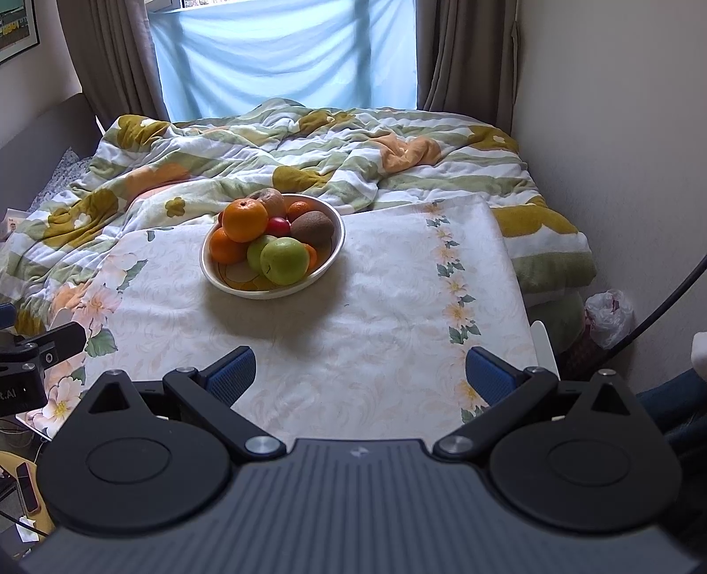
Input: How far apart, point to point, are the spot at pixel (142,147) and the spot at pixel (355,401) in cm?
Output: 118.3
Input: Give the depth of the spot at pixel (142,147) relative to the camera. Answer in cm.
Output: 96.2
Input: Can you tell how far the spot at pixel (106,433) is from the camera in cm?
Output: 4.8
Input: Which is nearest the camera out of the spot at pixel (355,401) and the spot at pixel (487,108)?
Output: spot at pixel (355,401)
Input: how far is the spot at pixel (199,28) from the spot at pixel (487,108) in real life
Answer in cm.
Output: 145.0
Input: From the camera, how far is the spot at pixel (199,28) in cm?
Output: 114.4
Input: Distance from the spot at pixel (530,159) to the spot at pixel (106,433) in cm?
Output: 140.6
